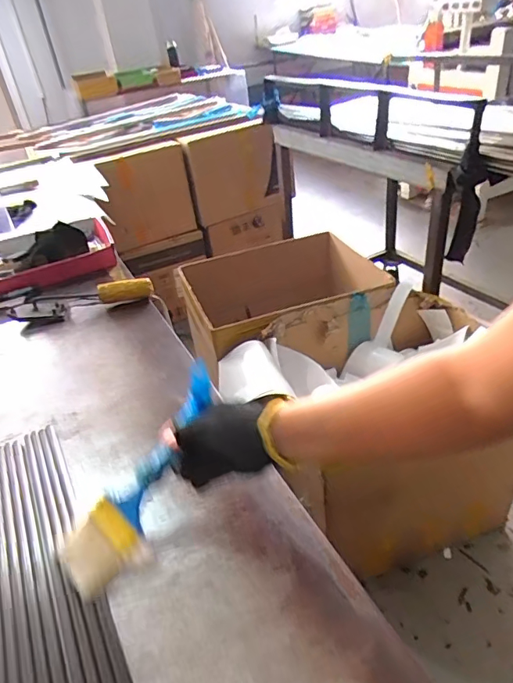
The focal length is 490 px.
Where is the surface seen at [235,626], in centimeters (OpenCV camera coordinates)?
(-1.8, 25.4, 43.5)

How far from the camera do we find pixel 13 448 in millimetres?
649

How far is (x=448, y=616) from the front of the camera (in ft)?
3.71

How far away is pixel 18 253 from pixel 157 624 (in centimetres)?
93.4

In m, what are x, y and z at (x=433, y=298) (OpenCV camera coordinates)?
(0.475, -0.114, 1.308)

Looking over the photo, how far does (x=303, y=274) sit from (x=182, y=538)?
4.442ft

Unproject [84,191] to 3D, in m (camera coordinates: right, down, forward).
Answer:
(-0.589, -0.517, 1.673)

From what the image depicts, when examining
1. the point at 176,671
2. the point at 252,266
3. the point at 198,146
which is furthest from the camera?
the point at 198,146

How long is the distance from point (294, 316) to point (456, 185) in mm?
492

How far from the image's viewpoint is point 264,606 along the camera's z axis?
44.7 cm

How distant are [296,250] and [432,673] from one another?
1.20 metres

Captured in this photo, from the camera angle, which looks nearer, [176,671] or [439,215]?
[176,671]

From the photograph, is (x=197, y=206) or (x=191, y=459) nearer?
(x=191, y=459)

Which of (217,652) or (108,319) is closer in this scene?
(217,652)

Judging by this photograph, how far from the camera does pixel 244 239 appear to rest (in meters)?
2.21

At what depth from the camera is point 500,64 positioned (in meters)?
2.32

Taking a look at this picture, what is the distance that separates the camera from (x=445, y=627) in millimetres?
1110

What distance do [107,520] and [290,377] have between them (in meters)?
0.79

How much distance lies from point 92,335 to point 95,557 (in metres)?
0.45

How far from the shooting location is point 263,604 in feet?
1.47

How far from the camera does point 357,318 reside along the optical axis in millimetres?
1292

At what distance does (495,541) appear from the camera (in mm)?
1240

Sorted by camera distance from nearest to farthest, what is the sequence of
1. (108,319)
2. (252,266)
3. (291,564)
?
(291,564)
(108,319)
(252,266)
